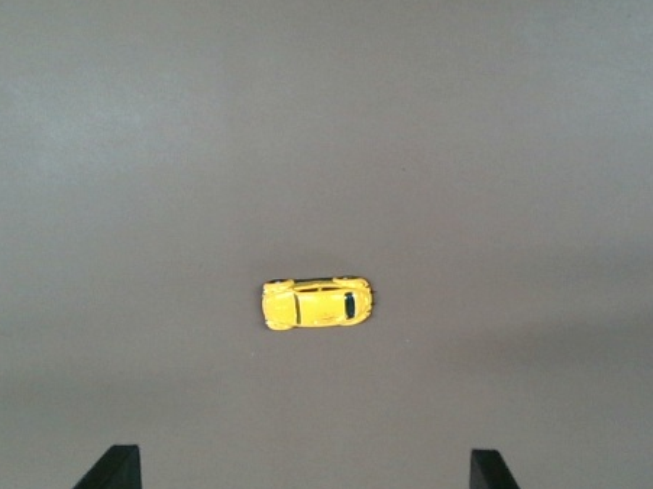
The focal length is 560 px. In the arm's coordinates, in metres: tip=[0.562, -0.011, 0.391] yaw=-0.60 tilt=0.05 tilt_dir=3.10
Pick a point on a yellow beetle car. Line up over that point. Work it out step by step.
Yellow beetle car: pixel (338, 301)
Where the gripper would land: (347, 261)
Gap right in the image ≈ -0.009 m
Gap up in the image ≈ -0.033 m
Image right, in the arm's axes = (cos(yaw), sin(yaw)) = (cos(-0.60), sin(-0.60)) = (0.825, -0.565)
Image up, in the arm's axes = (-sin(yaw), cos(yaw)) = (0.565, 0.825)
Move = gap right * image right + gap up * image up = -0.009 * (0.825, -0.565) + (-0.033) * (0.565, 0.825) = (-0.026, -0.022) m
Target = tip + move = (0.562, -0.011) + (-0.026, -0.022) = (0.536, -0.033) m
Distance to move = sqrt((-0.026)^2 + (-0.022)^2) = 0.034 m
Lined up to begin with (within 0.02 m)? 0.034 >= 0.02, so no
